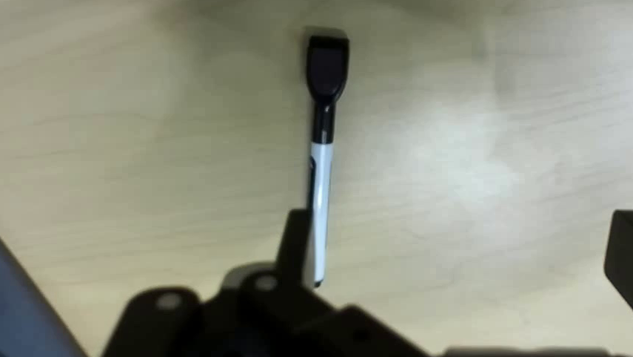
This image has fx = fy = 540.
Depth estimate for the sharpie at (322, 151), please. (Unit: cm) 24.9
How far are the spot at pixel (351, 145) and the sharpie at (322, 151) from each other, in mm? 15
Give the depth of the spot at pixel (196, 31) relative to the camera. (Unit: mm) 243
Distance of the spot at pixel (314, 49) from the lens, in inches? 9.1
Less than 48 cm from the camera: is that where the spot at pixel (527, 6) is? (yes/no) Yes.
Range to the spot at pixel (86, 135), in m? 0.266
